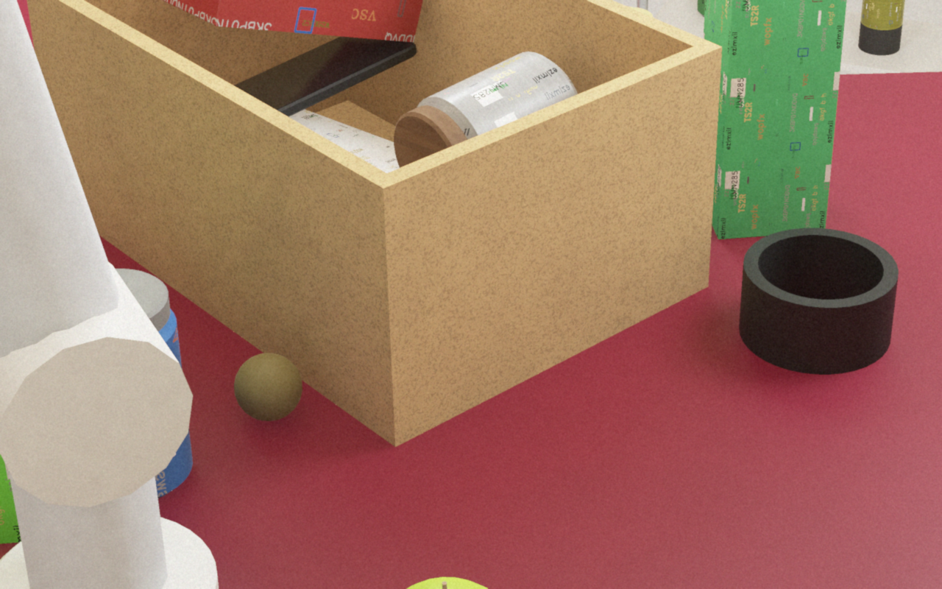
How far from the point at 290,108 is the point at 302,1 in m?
0.071

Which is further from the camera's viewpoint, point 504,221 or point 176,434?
point 504,221

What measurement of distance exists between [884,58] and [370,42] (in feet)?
5.189

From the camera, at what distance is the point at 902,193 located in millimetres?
1353

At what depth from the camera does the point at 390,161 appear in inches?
51.14

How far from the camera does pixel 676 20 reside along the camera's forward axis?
9.533 feet

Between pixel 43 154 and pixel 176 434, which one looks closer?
pixel 43 154

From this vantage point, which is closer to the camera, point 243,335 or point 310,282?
point 310,282

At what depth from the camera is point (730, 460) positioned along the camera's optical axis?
3.595 feet

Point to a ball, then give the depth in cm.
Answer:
(268, 386), 111.0 cm

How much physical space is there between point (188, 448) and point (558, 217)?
0.825 feet

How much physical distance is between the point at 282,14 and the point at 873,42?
1.690 metres

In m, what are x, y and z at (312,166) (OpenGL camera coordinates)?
(-0.088, 0.071, -1.070)

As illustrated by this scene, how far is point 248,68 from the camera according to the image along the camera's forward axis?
1.407 metres

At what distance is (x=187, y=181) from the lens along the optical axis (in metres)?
1.192

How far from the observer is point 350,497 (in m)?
1.073

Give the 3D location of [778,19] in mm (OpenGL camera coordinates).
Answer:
(194, 174, -1220)

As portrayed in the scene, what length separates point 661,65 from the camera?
1143 mm
